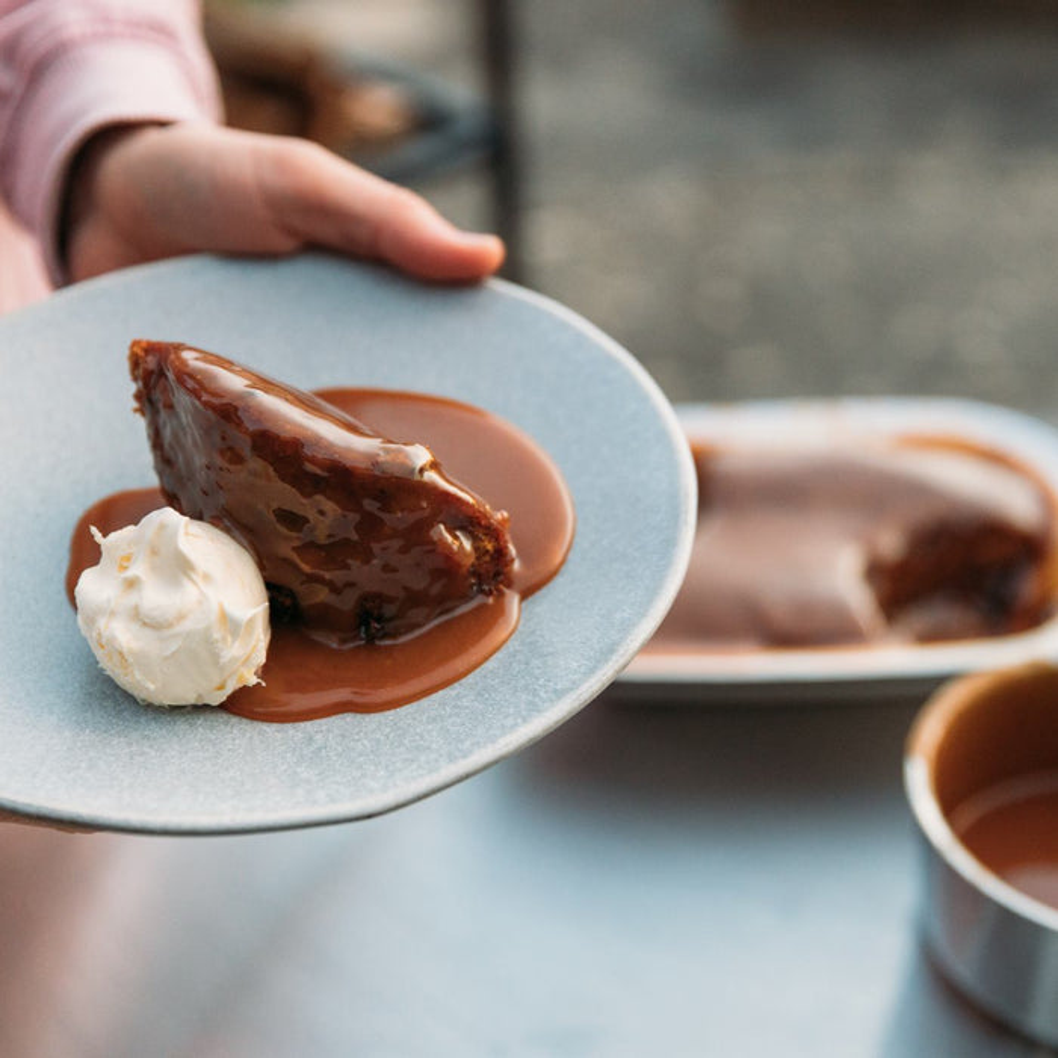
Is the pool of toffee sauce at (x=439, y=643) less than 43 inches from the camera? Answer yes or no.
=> Yes
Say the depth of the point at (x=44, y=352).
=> 23.2 inches
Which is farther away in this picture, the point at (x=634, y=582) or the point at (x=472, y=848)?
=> The point at (x=472, y=848)
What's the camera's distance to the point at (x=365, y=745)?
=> 20.1 inches
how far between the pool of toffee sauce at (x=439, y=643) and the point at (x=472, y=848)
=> 4.9 inches
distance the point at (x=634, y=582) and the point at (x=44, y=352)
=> 7.6 inches
